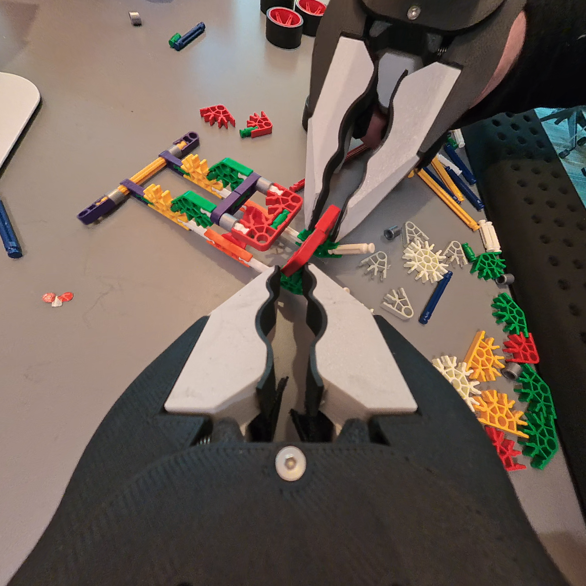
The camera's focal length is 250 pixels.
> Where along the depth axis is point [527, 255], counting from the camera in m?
about 0.208 metres
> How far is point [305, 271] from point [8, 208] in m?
about 0.208 metres
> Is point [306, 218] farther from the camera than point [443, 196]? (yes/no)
no
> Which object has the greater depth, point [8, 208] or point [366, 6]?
point [8, 208]
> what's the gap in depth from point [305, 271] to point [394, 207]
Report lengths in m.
about 0.102 metres
